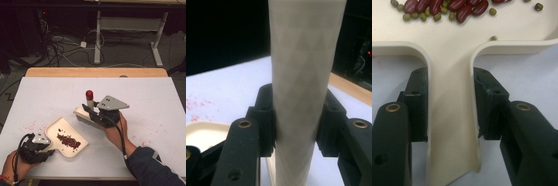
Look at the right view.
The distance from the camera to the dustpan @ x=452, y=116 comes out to 10 cm.
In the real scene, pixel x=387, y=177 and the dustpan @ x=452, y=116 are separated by 6 cm, point to point.
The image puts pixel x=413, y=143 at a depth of 9 cm.
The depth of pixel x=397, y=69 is 10 cm.
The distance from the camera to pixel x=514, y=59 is 12 cm.
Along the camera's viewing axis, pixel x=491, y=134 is 8 cm out.
